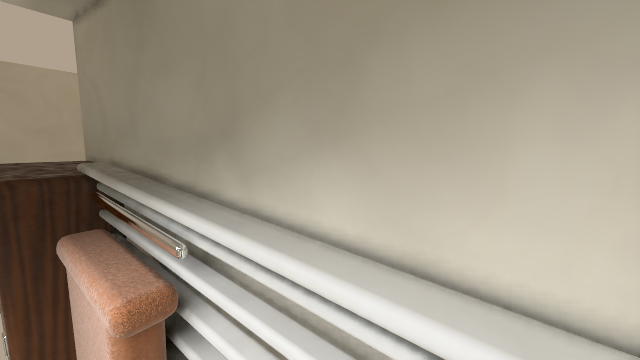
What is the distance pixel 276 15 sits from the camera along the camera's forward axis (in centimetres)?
54.3

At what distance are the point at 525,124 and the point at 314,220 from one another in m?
0.377

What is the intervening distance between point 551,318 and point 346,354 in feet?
1.060

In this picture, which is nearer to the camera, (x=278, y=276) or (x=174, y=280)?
(x=278, y=276)

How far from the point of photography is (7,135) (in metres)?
2.726

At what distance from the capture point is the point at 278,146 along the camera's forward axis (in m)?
0.580

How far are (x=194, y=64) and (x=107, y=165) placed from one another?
2.692ft

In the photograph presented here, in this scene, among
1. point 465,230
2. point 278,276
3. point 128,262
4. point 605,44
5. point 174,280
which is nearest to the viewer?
point 605,44

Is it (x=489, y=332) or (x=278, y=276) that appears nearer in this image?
(x=489, y=332)

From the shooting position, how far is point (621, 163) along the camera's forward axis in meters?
0.278

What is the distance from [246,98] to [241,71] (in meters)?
0.067

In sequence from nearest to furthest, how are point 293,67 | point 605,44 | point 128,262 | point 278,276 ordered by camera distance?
point 605,44, point 278,276, point 293,67, point 128,262

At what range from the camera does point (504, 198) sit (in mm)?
342

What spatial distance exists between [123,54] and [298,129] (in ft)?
3.227

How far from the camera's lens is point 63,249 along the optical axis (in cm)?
89.2

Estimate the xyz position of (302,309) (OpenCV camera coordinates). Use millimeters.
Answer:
(-40, 294, 589)

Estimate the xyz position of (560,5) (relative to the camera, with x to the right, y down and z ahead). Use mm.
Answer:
(271, -197, 293)

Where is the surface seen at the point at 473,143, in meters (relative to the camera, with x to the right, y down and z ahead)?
(0.211, -0.050, 0.357)

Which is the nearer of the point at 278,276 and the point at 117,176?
the point at 278,276

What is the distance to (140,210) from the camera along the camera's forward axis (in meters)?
0.856

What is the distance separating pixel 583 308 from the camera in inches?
12.11

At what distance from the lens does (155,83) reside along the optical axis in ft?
2.963

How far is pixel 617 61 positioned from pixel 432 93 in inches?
7.19
